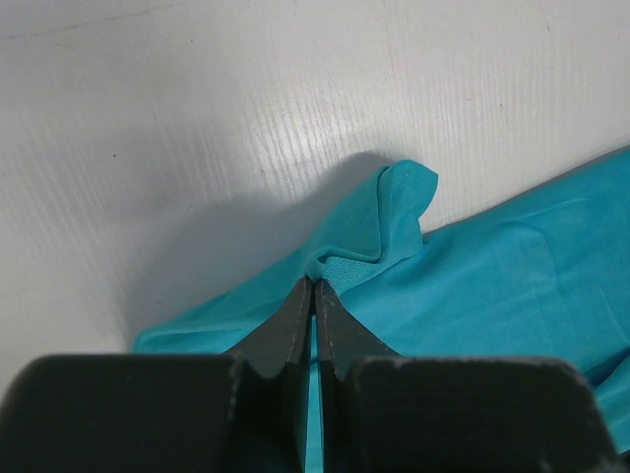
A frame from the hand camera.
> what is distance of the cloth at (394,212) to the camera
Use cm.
20.5 centimeters
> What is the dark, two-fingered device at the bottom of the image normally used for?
It is normally used for grasping and holding objects.
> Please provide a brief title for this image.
Gripper Handling Teal Fabric
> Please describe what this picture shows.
A dark gripper is positioned over a teal piece of fabric, part of which is folded or bunched up, lying on a pale, smooth surface.
